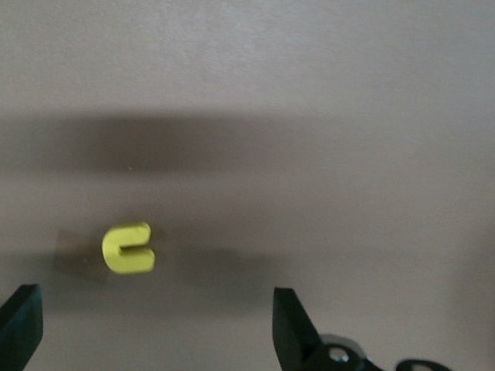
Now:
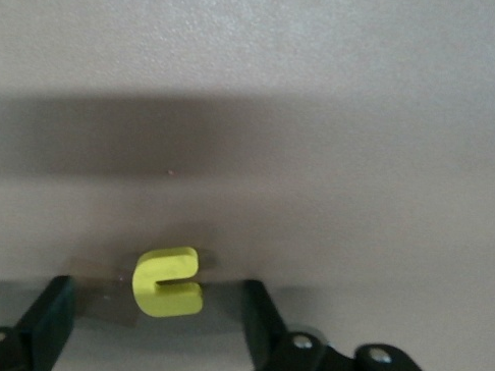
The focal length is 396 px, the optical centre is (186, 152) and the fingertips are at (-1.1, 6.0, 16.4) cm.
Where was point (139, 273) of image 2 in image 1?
[107, 240]
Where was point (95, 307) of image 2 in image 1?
[76, 267]
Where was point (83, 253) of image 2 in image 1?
[65, 227]
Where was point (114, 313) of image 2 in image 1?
[91, 271]
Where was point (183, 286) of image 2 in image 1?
[139, 250]
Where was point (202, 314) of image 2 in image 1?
[155, 272]
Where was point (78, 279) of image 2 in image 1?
[61, 245]
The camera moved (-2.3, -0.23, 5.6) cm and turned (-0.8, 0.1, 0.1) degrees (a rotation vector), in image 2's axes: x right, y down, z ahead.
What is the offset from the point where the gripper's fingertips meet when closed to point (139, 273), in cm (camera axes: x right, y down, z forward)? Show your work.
In image 1: (107, 240)
Lens distortion: small
With the camera's turn undone = (107, 240) rotated by (0.8, -0.1, -0.1) degrees = (107, 234)
Parallax in y = 234 - 273 = -39 px
Pixels from centre = 234 - 152 = 82 px
Depth = (focal length · move down - pixels from centre · move ahead) / parallax = (396 · (-0.23) - 82 · 5.6) / (-39) = (-91.08 - 459.2) / (-39) = -550.28 / (-39) = 14.1 cm
Right of the camera = (x - centre x) · depth / focal length = (139 - 186) · 14.1 / 396 = -1.7 cm
Down from the camera = (y - centre y) · depth / focal length = (273 - 152) · 14.1 / 396 = 4.3 cm
Offset = (right, down, depth) - fingertips = (-1.7, 4.3, 14.1) - (-1.1, 6.0, 16.4) = (-0.6, -1.7, -2.3) cm
Between the fingers? no
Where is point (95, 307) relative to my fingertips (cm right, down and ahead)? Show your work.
In image 1: (76, 267)
Lens distortion: small
With the camera's turn undone = (76, 267) rotated by (0.8, -0.1, -0.1) degrees = (76, 261)
Parallax in y = 261 - 307 = -46 px
Pixels from centre = 261 - 152 = 109 px
Depth = (focal length · move down - pixels from centre · move ahead) / parallax = (396 · (-0.23) - 109 · 5.6) / (-46) = (-91.08 - 610.4) / (-46) = -701.48 / (-46) = 15.2 cm
Right of the camera = (x - centre x) · depth / focal length = (95 - 186) · 15.2 / 396 = -3.5 cm
Down from the camera = (y - centre y) · depth / focal length = (307 - 152) · 15.2 / 396 = 5.9 cm
Offset = (right, down, depth) - fingertips = (-3.5, 5.9, 15.2) - (-1.1, 6.0, 16.4) = (-2.4, -0.1, -1.2) cm
Between the fingers? maybe
